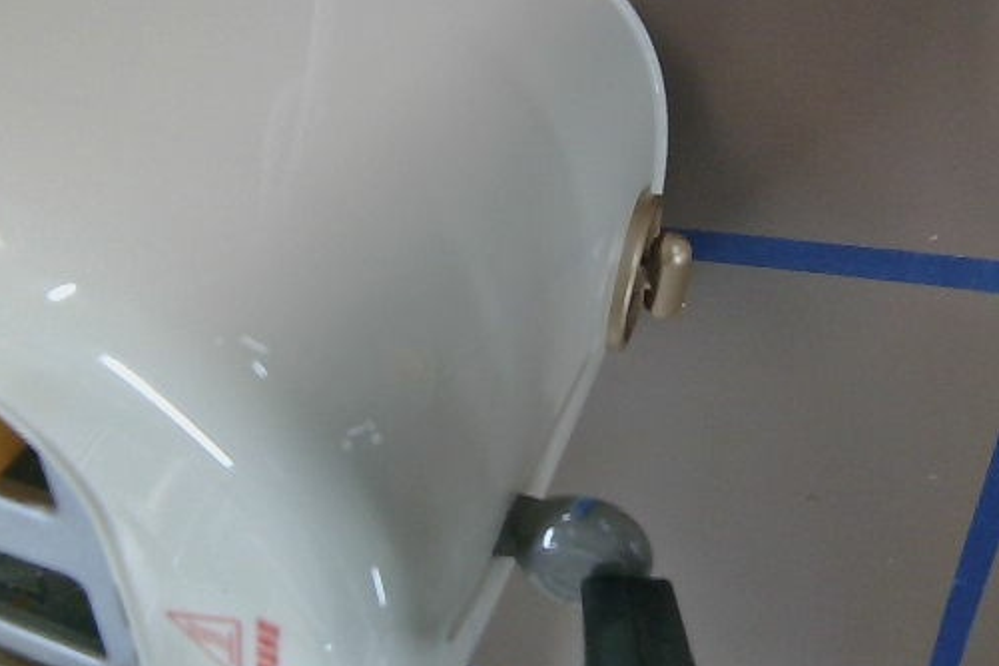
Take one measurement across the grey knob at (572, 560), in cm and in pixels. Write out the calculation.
Physical span ≈ 1.8 cm
Endpoints: (571, 601), (575, 497)
Apparent span = sqrt((575 - 571)^2 + (601 - 497)^2) = 104 px
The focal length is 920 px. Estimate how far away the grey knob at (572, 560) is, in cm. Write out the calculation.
Distance from the camera = focal length * physical span / apparent span = 920 * 1.8 / 104 = 15.9 cm
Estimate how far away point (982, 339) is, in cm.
25.5
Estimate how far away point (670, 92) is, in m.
0.24
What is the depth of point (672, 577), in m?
0.35
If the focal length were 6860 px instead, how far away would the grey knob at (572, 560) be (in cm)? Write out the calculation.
Distance from the camera = focal length * physical span / apparent span = 6860 * 1.8 / 104 = 118.7 cm
